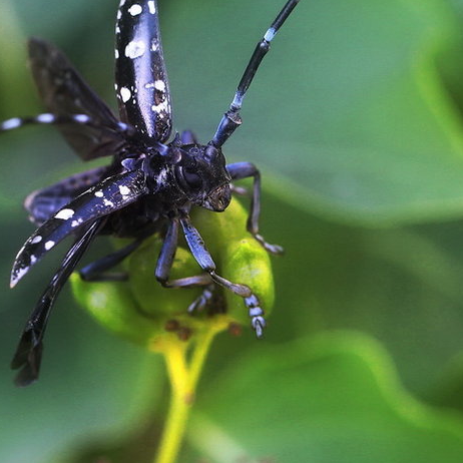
the green leaf seen at (x=328, y=89) depth (from camera): 16 cm
range the green plant bud seen at (x=172, y=304) to the longhorn beetle seen at (x=136, y=152): 2 cm
